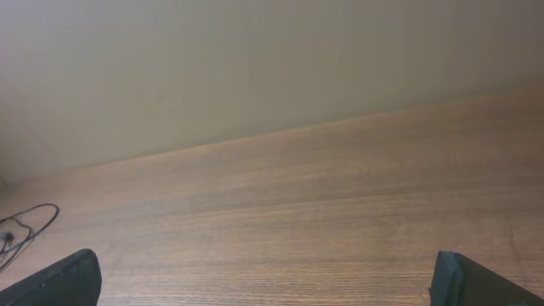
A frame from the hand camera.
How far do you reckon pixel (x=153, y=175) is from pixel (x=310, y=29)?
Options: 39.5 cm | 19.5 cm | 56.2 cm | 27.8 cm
39.5 cm
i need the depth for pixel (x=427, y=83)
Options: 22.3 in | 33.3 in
22.3 in
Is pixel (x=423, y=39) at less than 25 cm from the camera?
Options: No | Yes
No
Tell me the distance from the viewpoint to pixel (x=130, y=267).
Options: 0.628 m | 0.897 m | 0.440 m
0.440 m
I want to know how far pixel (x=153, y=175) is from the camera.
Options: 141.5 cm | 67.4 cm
67.4 cm
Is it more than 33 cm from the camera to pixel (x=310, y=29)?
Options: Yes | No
Yes
